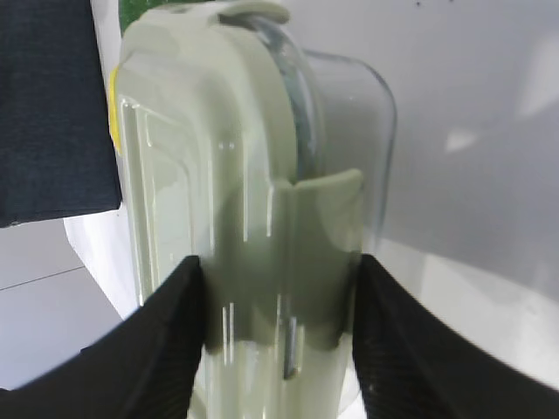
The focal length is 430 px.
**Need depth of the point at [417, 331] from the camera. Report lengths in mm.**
80 millimeters.

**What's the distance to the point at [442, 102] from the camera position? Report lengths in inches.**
4.8 inches.

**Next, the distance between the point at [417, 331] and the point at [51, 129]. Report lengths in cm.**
37.8 centimeters.

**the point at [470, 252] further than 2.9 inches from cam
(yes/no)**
Yes.

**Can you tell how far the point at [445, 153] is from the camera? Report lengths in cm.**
12.5 centimeters.

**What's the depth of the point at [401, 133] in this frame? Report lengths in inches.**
5.4 inches.

